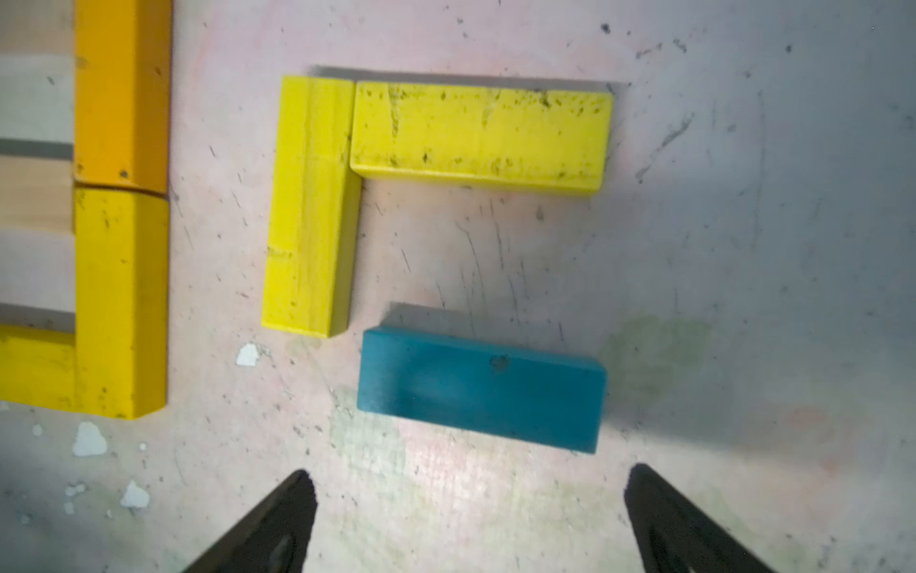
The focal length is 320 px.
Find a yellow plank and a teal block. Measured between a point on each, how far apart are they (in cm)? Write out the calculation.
Yellow plank: pixel (122, 219), depth ≈ 13.4 cm
Teal block: pixel (469, 385), depth ≈ 11.8 cm
Difference in the image plane ≈ 15.7 cm
Depth difference = 13.4 - 11.8 = 1.6 cm
Distance = √(difference in the image plane² + depth difference²) = √(15.7² + 1.6²) = 15.8 cm
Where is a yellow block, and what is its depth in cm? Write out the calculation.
Position in the image: (316, 184)
Edge pixels: (272, 203), (358, 211)
Span in pixels = √((358 - 272)² + (211 - 203)²) = 86 px
True span ≈ 3.2 cm
Distance from the camera = focal length · true span / span in pixels = 320 · 3.2 / 86 = 11.9 cm
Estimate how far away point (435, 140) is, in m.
0.12
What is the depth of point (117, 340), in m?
0.14
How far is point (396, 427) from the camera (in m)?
0.14
